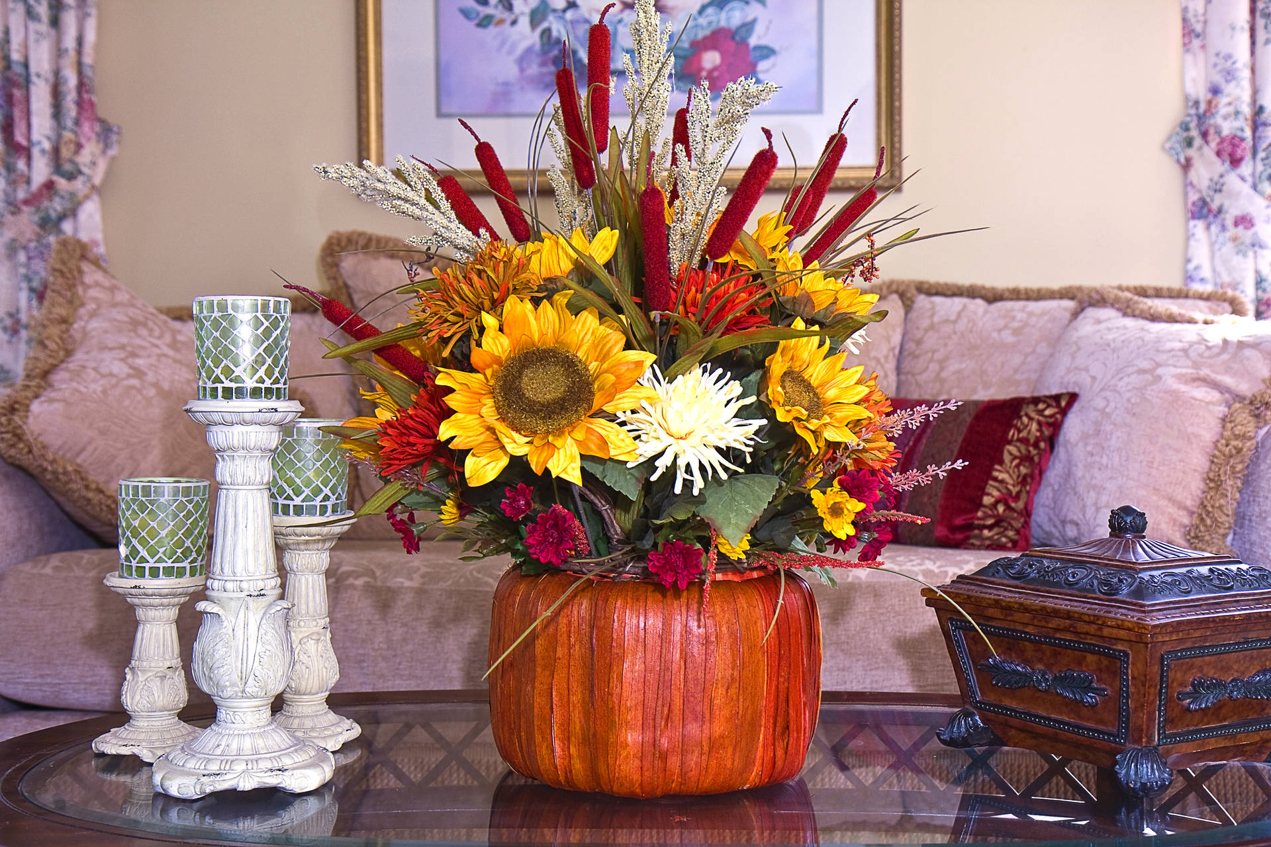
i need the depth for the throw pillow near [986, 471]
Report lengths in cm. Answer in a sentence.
Measured from the camera, the throw pillow near [986, 471] is 227 cm away.

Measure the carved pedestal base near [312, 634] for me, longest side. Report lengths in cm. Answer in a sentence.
Taking its longest dimension, the carved pedestal base near [312, 634] measures about 18 cm.

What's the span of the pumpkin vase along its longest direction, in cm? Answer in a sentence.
End to end, the pumpkin vase spans about 22 cm.

